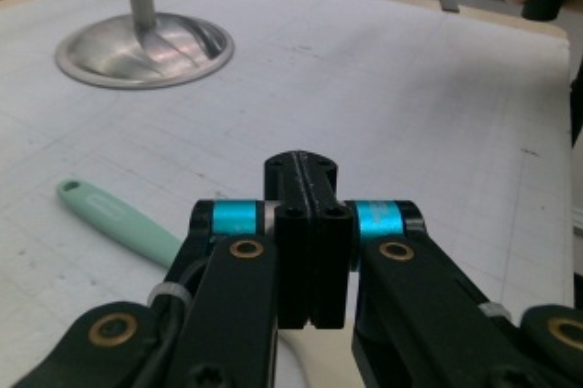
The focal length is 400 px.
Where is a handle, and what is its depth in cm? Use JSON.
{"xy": [116, 217], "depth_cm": 19.0}
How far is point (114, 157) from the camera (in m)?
0.235
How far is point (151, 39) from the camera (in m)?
0.338
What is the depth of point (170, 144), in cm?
24.6
